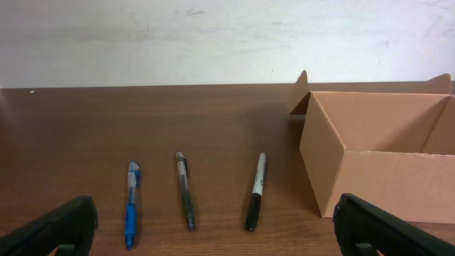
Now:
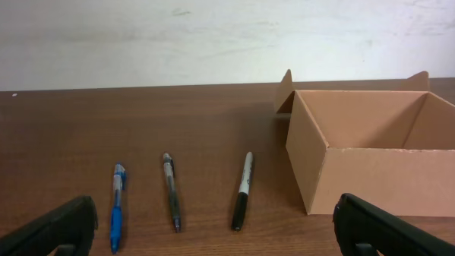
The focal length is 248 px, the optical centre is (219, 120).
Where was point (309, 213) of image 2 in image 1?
[324, 216]
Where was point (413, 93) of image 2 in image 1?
[434, 96]
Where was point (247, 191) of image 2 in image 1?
[260, 192]
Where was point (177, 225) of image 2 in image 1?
[190, 224]
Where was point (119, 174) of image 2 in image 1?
[133, 172]
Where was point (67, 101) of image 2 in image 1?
[81, 99]
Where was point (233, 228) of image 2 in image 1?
[247, 228]
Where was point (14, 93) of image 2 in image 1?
[32, 90]
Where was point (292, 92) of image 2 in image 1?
[308, 93]
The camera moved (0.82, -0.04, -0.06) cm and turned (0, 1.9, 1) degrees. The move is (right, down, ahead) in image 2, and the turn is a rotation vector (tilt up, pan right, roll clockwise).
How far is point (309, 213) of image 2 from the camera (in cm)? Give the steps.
Match in image 1: (324, 216)
Lens distortion: small
With the camera's turn undone = (324, 216) rotated by (0, -1.9, -1) degrees = (316, 213)
Parallax in x = 316 − 309 = 7 px, too small to triangulate
Depth by eye ≈ 29.0 cm
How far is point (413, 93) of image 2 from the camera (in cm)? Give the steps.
Match in image 1: (434, 96)
Lens distortion: small
With the camera's turn undone = (434, 96) rotated by (0, -1.9, -1) degrees = (420, 93)
Parallax in x = 420 − 413 = 7 px, too small to triangulate
Depth by eye ≈ 34.7 cm
